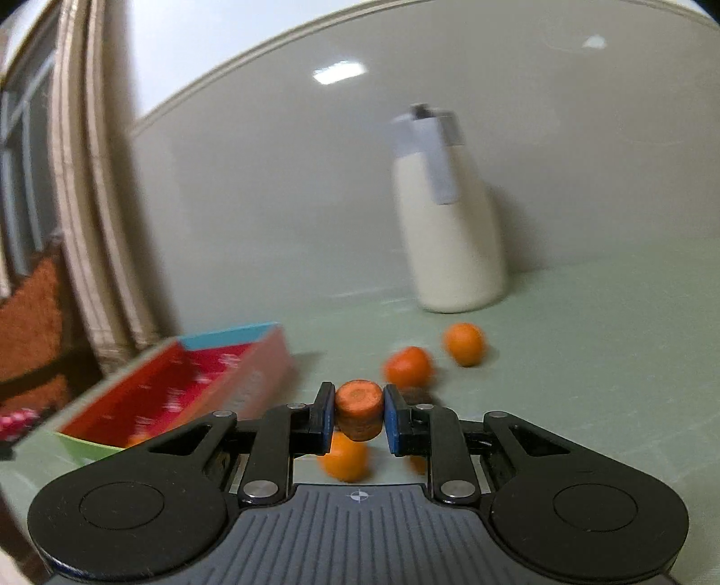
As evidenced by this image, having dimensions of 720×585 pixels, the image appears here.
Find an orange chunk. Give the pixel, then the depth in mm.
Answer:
(358, 412), 113 mm

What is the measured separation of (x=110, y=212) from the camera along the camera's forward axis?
0.599 metres

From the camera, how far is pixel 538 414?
19.6cm

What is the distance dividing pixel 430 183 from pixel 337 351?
0.722 ft

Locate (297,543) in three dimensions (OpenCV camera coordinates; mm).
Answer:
(-9, 37, 42)

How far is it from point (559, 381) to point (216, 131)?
0.694 metres

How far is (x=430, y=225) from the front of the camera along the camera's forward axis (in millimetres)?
381

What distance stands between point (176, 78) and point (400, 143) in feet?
1.984

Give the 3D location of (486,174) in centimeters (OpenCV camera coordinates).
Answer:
(20.7, -21.5, 47.7)

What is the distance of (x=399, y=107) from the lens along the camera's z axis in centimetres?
47.6

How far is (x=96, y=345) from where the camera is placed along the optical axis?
2.115ft

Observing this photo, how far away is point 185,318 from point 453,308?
0.616 metres

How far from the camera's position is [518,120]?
0.433 meters

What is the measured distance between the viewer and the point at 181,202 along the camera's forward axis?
2.078ft

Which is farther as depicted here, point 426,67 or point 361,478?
point 426,67

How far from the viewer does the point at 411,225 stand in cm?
40.3

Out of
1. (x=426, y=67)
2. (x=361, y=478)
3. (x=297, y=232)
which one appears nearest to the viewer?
(x=361, y=478)

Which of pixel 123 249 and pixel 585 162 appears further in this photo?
pixel 123 249
